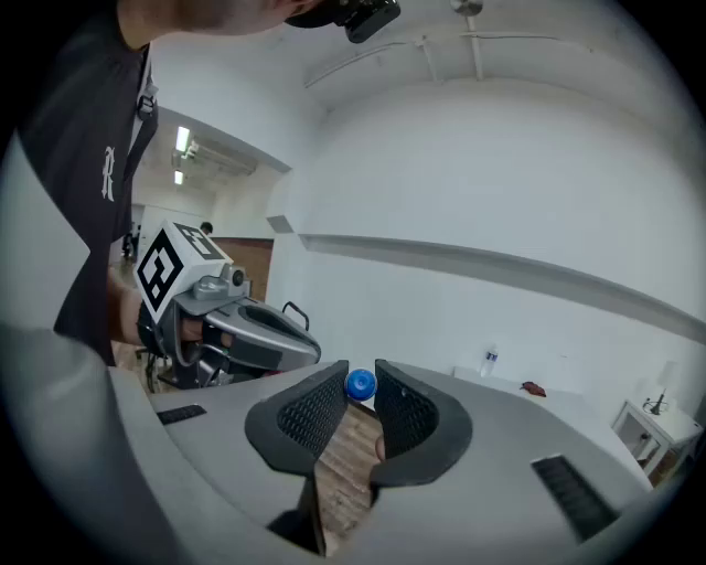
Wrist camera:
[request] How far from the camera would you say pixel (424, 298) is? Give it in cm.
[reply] 100.2 cm
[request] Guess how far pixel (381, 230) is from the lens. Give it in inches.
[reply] 40.9 in
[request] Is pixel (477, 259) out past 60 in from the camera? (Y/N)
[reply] N
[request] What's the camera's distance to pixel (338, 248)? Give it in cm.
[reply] 140.7 cm
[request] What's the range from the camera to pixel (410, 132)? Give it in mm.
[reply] 937 mm
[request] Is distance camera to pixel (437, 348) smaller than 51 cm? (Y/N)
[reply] N
